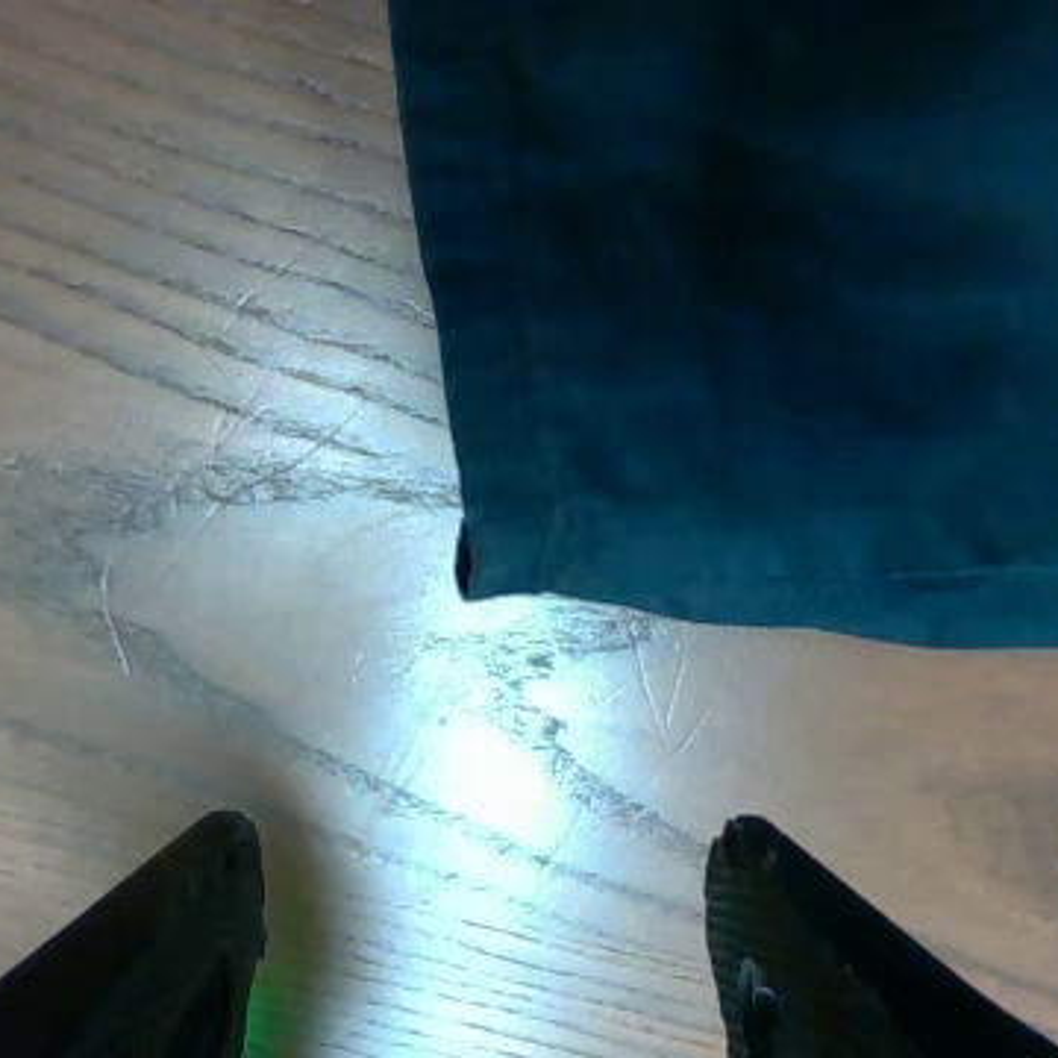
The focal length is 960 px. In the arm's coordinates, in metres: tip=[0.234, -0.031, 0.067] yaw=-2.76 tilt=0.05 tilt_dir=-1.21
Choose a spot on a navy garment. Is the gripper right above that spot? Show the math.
Navy garment: pixel (927, 280)
Spot straight below the gripper: (487, 542)
Gap right in the image ~ 0.068 m
Gap up in the image ~ 0.046 m
Image right, in the arm's axes = (cos(yaw), sin(yaw)) = (cos(-2.76), sin(-2.76)) = (-0.928, -0.372)
Image up, in the arm's axes = (-sin(yaw), cos(yaw)) = (0.372, -0.928)
Move = gap right * image right + gap up * image up = 0.068 * (-0.928, -0.372) + 0.046 * (0.372, -0.928) = (-0.046, -0.068) m
Target = tip + move = (0.234, -0.031) + (-0.046, -0.068) = (0.188, -0.099) m
Distance to move = sqrt((-0.046)**2 + (-0.068)**2) = 0.082 m
Lined up (within 0.02 m)? 0.082 >= 0.02, so no
